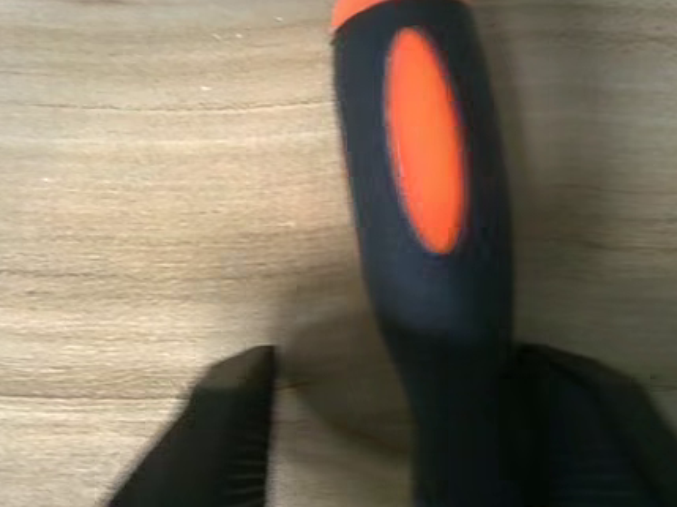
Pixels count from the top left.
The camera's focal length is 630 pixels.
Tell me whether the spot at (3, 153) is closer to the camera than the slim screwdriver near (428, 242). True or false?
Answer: False
